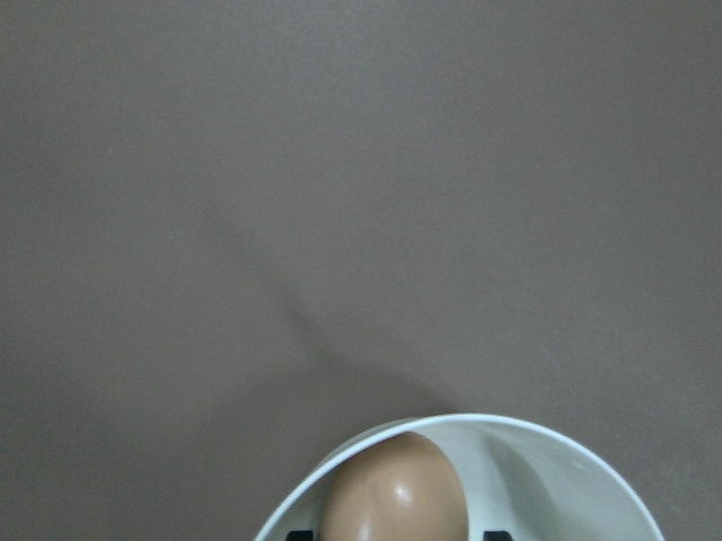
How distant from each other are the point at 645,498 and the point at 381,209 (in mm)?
140

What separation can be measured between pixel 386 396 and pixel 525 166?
0.09 m

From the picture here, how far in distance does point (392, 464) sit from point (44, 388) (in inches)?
4.38

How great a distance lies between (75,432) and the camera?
0.544 feet

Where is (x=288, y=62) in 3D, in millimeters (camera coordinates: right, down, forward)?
(-25, -72, 178)

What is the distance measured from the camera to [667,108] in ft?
0.64

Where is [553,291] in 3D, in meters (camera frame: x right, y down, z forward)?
(0.068, 0.006, 0.186)

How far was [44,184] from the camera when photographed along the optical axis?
0.17 metres

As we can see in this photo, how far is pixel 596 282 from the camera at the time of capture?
188 millimetres

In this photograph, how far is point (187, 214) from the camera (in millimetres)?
172

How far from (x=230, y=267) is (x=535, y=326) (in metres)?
0.11

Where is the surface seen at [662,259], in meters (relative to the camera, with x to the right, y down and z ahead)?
(0.110, -0.005, 0.192)

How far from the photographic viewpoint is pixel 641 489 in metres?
0.19

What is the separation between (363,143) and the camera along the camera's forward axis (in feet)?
0.59

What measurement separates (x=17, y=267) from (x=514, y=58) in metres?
0.18

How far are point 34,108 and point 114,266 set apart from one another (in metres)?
0.06

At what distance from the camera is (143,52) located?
0.17 meters

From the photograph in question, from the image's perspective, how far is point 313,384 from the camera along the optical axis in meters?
0.17
